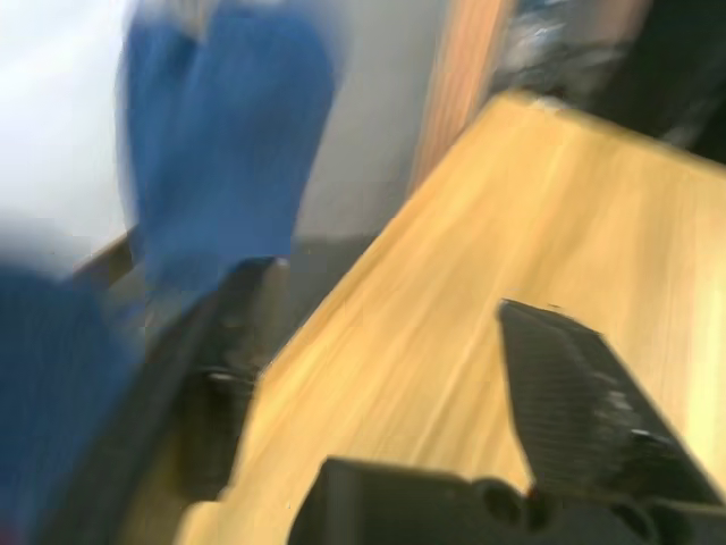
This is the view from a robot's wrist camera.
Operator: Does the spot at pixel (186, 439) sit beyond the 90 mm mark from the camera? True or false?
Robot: False
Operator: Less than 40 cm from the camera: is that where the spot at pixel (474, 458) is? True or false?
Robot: True
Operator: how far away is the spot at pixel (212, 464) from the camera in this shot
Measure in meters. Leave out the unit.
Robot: 0.070
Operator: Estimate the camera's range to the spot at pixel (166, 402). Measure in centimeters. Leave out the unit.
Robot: 6.1
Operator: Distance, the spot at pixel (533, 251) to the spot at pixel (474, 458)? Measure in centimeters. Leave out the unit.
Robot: 15.2
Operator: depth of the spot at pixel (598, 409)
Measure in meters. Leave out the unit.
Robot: 0.069
